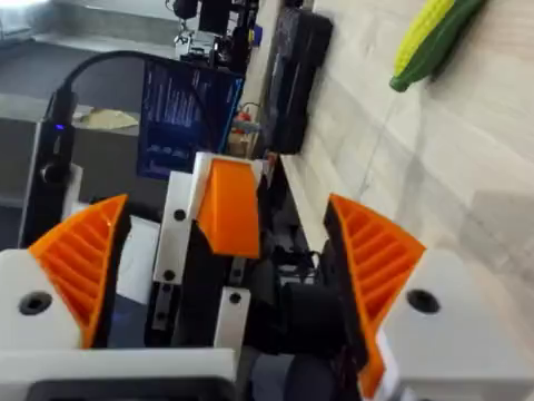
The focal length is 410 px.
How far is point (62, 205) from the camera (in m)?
0.302
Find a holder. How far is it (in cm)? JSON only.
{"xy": [175, 227], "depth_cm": 25.0}
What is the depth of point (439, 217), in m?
0.285
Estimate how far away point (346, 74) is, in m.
0.496
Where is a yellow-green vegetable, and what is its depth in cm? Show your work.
Pixel: (436, 32)
Endpoints: (410, 26), (450, 52)
Size in the image = √((450 − 410)² + (52 − 26)²) = 48 px
Physical size ≈ 3.5 cm
Depth = focal length × physical size ÷ size in the image = 410 × 3.5 ÷ 48 = 29.9 cm
